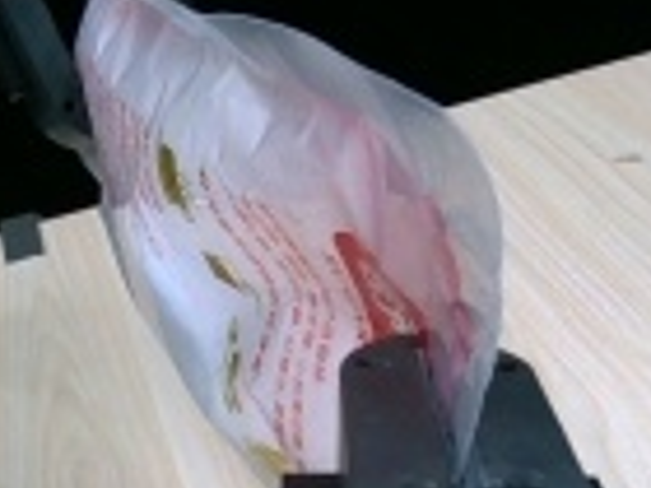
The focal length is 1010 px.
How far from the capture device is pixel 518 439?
0.089m

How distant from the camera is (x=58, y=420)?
41.7cm

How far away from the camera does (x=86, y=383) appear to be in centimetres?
43.7

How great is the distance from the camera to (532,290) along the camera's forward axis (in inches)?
17.71

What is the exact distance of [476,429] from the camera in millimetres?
90

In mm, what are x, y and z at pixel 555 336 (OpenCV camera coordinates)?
(96, 39, 420)

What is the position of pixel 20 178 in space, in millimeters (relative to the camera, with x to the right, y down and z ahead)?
(-375, -78, 1268)

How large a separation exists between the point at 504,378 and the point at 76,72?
156mm

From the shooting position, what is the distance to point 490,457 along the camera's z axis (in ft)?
0.280

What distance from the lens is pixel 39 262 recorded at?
52.8cm

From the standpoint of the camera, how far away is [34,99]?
0.233 m

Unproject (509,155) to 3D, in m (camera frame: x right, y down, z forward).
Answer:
(0.100, -0.047, 0.556)

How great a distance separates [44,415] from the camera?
42.2cm

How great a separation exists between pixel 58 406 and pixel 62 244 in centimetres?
13.7
